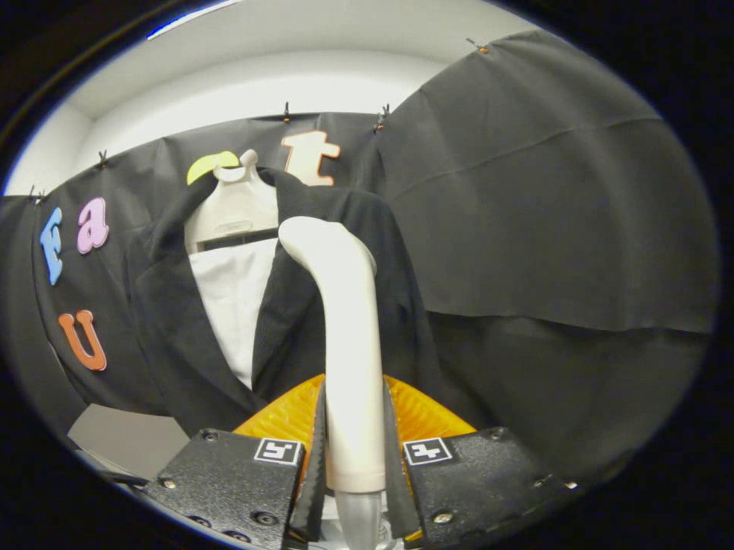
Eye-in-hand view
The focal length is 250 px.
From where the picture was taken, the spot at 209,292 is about 24.6cm away.
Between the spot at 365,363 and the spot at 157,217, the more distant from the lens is the spot at 157,217.
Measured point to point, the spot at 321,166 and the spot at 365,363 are 85.2cm apart.
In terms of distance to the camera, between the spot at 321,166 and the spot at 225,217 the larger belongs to the spot at 321,166.
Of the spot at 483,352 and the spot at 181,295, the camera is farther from the spot at 483,352.
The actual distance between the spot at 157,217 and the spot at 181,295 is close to 61.7cm.
